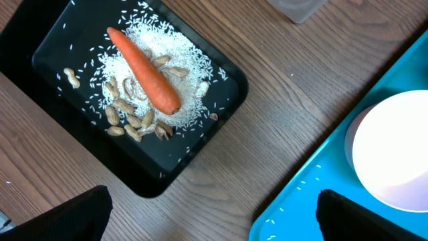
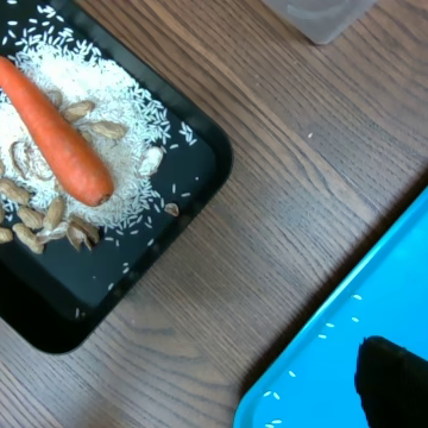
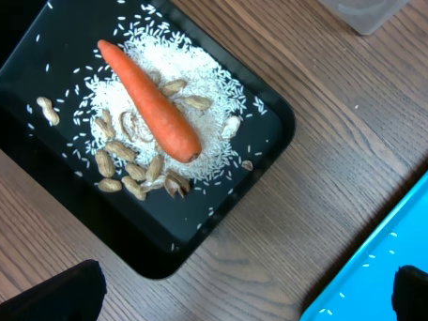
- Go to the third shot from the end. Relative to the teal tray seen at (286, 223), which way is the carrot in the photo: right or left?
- Left
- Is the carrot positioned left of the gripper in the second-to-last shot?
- Yes
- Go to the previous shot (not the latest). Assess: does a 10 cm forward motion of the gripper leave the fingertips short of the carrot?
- Yes
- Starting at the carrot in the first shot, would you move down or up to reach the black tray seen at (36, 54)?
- Up
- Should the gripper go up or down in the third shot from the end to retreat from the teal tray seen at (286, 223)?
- Up
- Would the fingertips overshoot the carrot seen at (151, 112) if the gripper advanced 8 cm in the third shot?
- No
